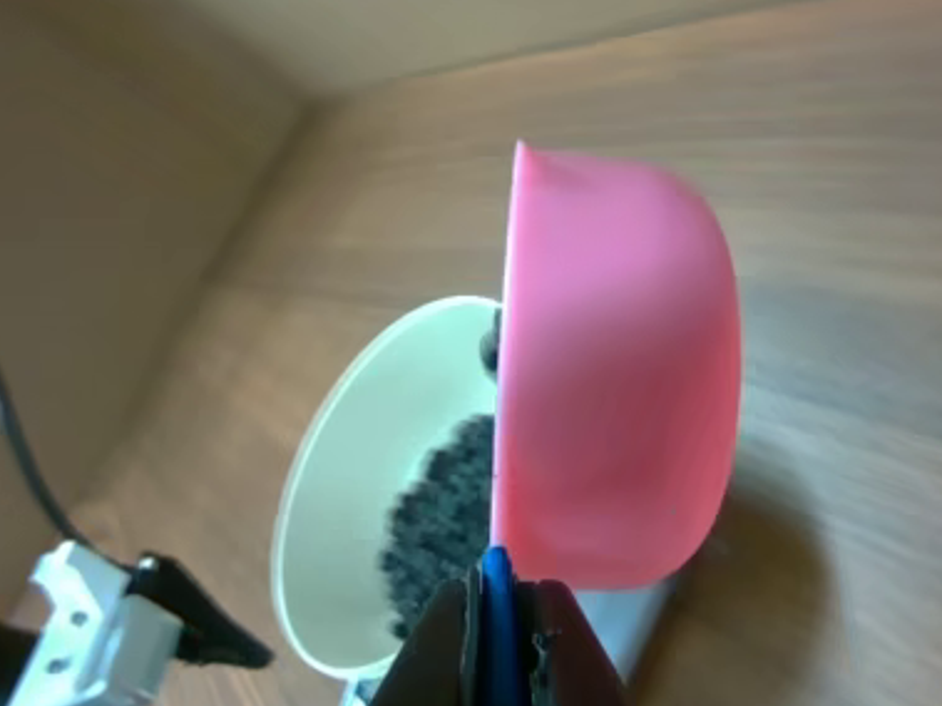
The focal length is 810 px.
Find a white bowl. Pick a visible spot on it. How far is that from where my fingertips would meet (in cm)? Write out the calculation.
Where the fingertips would meet: pixel (507, 620), depth ≈ 9.5 cm
White bowl: pixel (413, 386), depth ≈ 41.3 cm
Ahead = object depth - fingertip depth = 41.3 - 9.5 = 31.8 cm
Right of the fingertips ≈ -4.8 cm
Down from the fingertips ≈ -0.3 cm
Straight-line distance = √(ahead² + right² + down²) = √(31.8² + (-4.8)² + (-0.3)²) = 32.2 cm
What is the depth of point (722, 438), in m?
0.123
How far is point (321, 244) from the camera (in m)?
0.795
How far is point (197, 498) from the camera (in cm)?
72.8
